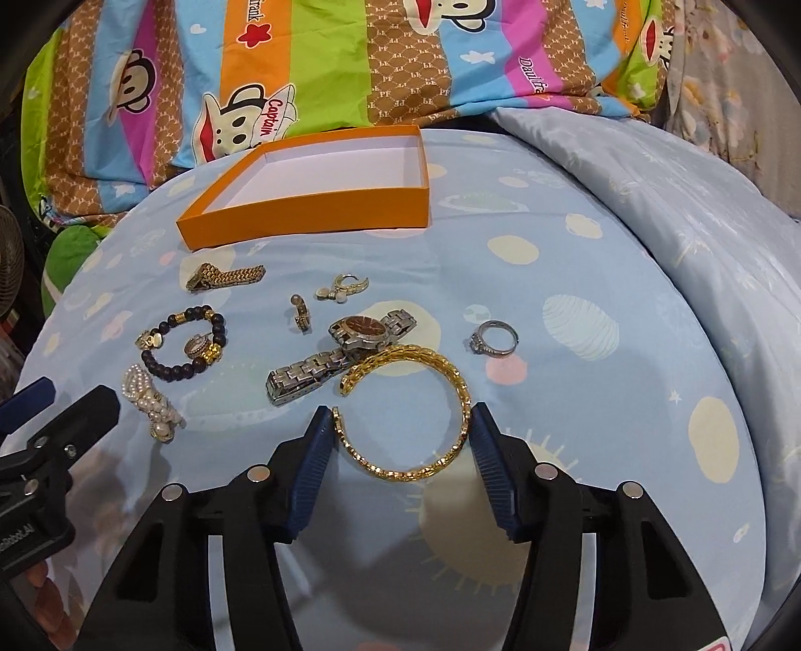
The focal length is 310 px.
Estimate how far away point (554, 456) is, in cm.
11.0
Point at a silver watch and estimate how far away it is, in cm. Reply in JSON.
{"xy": [360, 335], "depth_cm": 13.6}
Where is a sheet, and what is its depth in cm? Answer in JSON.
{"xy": [616, 387], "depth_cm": 12.7}
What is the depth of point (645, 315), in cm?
15.4
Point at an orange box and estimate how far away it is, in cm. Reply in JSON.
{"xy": [349, 179], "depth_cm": 27.6}
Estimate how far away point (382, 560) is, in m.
0.090
